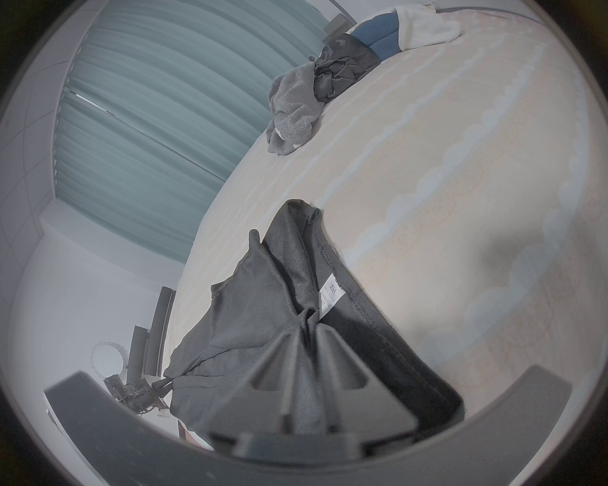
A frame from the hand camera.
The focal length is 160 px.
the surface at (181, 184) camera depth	1.41 m
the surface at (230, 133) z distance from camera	1.19 m
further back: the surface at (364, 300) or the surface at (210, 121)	the surface at (210, 121)
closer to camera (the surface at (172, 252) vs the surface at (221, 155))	the surface at (221, 155)
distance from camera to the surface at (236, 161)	1.39 m
